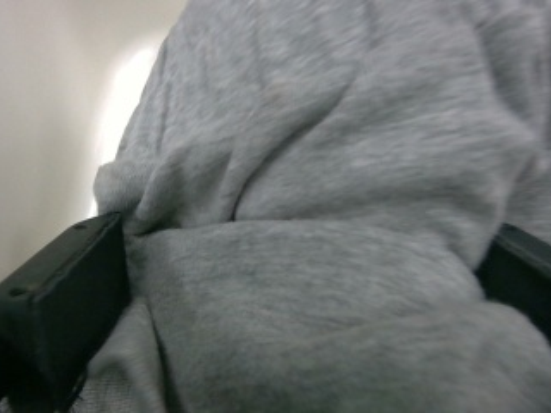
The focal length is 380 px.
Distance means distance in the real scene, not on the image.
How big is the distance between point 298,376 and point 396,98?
5.2 centimetres

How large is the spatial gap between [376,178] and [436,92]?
0.020 metres

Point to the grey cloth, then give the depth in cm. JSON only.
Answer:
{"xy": [334, 172], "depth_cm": 7.1}

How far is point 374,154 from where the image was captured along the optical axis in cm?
7.0

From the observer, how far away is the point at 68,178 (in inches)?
5.94

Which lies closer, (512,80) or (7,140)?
(512,80)

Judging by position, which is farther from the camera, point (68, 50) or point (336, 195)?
point (68, 50)

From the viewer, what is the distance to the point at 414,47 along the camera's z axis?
0.072m

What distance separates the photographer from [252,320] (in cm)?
6.8

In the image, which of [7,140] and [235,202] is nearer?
[235,202]

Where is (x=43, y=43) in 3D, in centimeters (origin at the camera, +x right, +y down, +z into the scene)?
(-11.1, -7.8, 17.2)

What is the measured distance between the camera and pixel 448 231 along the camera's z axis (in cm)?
7.3

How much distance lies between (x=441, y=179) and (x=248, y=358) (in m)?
0.047

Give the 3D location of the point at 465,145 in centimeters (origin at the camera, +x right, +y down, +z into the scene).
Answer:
(3.4, -1.1, 6.9)

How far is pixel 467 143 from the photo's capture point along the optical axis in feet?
0.225

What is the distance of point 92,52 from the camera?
0.169 meters

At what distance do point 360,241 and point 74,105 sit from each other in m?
0.148

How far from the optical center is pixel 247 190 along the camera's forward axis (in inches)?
3.04
